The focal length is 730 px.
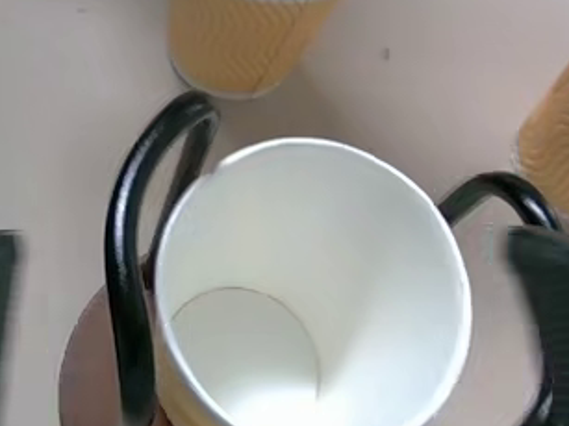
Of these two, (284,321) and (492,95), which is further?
(492,95)

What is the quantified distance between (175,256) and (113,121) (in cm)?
11.0

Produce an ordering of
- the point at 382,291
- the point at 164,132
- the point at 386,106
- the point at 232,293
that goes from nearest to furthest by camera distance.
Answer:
the point at 164,132, the point at 382,291, the point at 232,293, the point at 386,106

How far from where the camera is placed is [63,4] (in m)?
0.297

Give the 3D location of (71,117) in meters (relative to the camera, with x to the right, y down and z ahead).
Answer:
(-0.082, -0.037, 0.276)

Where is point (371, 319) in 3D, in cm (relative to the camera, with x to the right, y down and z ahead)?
(2.4, 3.0, 21.3)

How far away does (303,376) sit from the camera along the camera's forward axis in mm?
253

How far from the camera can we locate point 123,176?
5.28 inches

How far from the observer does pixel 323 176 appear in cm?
19.4

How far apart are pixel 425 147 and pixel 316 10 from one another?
0.092m

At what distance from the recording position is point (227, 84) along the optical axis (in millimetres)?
287

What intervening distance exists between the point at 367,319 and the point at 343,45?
155 millimetres

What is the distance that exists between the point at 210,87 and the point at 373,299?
123 mm

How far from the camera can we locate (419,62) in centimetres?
33.7

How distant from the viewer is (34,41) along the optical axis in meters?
0.285

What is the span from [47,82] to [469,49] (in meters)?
0.192

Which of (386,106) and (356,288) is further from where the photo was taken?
(386,106)

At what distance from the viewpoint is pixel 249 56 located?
0.878ft

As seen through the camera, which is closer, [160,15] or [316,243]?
[316,243]

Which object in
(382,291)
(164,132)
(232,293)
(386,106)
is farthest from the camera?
(386,106)

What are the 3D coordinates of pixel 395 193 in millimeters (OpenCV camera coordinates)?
(27, -5, 188)

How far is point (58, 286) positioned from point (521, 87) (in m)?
0.225

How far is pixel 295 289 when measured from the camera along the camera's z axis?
250 millimetres
